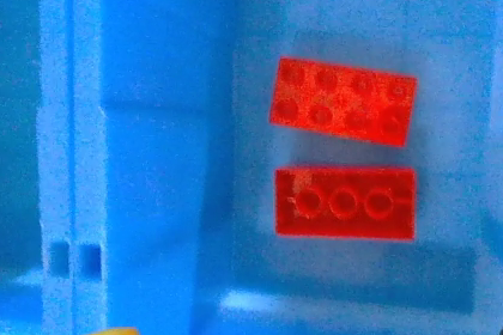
1. Which way should the red lego located at 327,98 be pushed to move it toward the middle of the photo, left or right?
left
2. If the red lego located at 327,98 were shoved to the left across the picture, would it head toward the edge or the middle?
the middle
